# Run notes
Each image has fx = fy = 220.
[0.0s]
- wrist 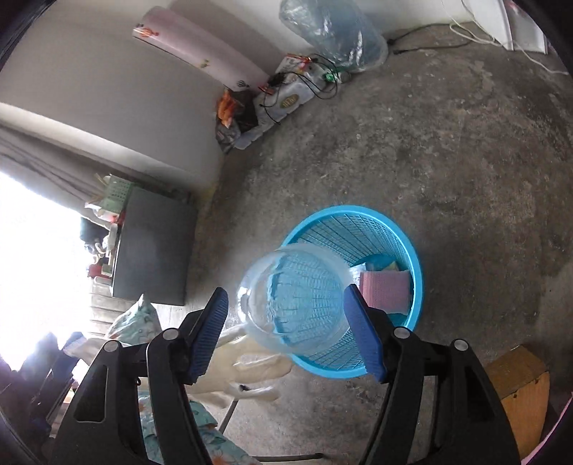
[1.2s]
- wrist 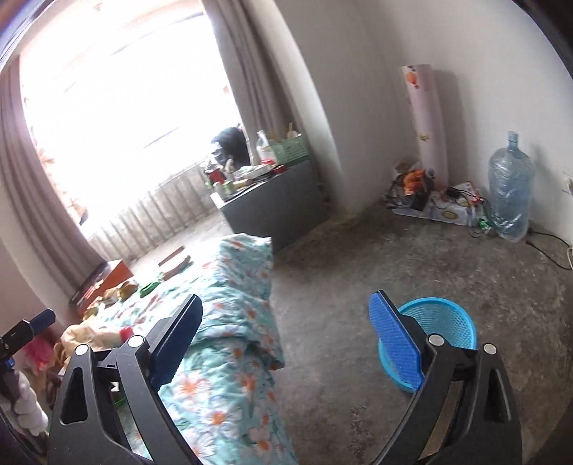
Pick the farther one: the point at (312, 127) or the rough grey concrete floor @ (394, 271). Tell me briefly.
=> It would be the point at (312, 127).
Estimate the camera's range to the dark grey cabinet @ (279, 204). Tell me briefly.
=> I'd say 47.7 in.
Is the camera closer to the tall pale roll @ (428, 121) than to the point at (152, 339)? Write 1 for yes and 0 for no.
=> 0
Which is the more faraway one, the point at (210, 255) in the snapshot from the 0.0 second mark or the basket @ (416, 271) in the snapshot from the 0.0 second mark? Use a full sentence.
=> The point at (210, 255) in the snapshot from the 0.0 second mark is the farther one.
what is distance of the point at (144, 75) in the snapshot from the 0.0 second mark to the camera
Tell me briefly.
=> It's roughly 29.8 in from the lens.
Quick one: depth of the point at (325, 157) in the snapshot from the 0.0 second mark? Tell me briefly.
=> It's roughly 25.6 in from the lens.
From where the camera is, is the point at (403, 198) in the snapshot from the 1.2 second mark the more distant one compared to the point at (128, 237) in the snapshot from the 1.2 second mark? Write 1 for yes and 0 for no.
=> 0
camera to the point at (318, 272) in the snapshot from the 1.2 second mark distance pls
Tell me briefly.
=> It's about 41.6 in away.
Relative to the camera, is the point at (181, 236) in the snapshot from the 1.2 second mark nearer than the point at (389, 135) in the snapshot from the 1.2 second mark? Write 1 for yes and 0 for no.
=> 0
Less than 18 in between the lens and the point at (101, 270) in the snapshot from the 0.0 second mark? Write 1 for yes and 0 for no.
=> 0
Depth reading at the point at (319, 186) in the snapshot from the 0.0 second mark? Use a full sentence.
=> The camera is 25.2 in from the point at (319, 186) in the snapshot from the 0.0 second mark.
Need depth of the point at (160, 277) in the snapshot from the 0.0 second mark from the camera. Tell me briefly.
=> It's about 38.9 in away.
